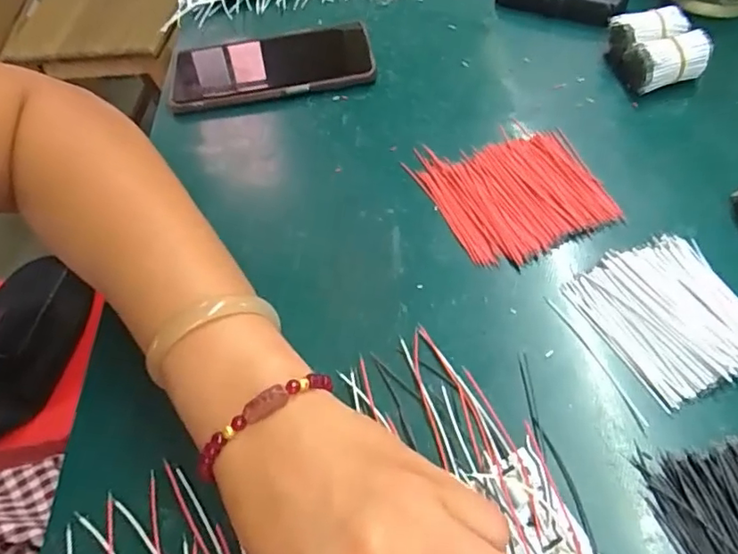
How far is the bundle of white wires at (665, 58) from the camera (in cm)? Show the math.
Edges: (620, 74), (712, 46)
Actual size across the view ≈ 7.1 cm
Size in the image = √((712 − 620)² + (74 − 46)²) = 96 px
Focal length ≈ 550 px
Depth = focal length × actual size ÷ size in the image = 550 × 7.1 ÷ 96 = 40.7 cm
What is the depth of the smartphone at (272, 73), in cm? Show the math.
Edges: (171, 84), (371, 52)
Actual size across the view ≈ 16.8 cm
Size in the image = √((371 − 171)² + (84 − 52)²) = 203 px
Depth = focal length × actual size ÷ size in the image = 550 × 16.8 ÷ 203 = 45.5 cm
